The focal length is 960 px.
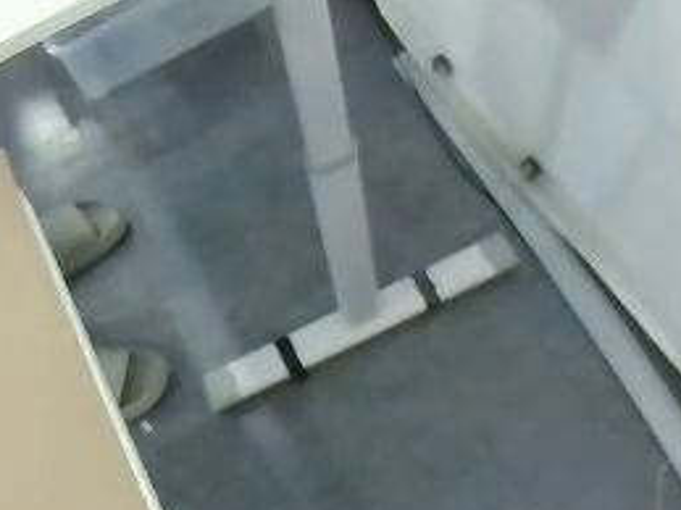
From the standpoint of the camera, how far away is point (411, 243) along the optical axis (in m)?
1.774

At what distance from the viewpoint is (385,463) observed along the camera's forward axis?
1531 millimetres

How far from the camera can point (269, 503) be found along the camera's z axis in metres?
1.505

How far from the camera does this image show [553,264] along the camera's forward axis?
66.27 inches

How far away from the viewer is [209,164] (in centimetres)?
190.7

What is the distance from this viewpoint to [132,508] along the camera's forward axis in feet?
1.417

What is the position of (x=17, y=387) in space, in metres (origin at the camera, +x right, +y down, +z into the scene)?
(-0.167, 0.067, 0.475)

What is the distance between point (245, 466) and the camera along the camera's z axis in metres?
1.544

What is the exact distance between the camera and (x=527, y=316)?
1668mm

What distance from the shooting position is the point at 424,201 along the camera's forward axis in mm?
1827
